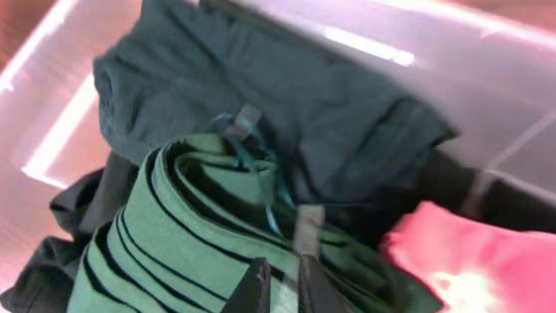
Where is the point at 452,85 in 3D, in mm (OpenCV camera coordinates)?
(113, -46, 206)

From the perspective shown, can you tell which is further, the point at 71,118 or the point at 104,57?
the point at 71,118

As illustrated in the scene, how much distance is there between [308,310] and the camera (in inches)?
2.50

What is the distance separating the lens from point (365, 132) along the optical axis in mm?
181

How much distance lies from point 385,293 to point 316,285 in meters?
0.099

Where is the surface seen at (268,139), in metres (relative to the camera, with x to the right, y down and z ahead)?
(-0.006, -0.010, 0.199)

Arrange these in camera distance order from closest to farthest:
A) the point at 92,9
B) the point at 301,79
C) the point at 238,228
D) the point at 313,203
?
the point at 238,228, the point at 313,203, the point at 301,79, the point at 92,9

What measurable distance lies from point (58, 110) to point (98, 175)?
160 mm

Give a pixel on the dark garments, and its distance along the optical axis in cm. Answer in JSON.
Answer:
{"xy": [266, 85], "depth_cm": 21.0}

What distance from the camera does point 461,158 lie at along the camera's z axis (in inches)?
8.97

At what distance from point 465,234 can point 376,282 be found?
0.191 feet

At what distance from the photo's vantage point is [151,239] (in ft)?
0.476

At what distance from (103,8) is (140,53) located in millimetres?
213

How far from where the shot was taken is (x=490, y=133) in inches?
8.40

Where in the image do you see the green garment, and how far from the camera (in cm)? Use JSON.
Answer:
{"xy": [168, 245], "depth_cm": 14.3}

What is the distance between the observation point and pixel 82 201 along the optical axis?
8.92 inches

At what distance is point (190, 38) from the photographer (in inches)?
8.65

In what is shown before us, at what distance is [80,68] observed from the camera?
35.1cm

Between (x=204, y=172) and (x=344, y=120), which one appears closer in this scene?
(x=204, y=172)
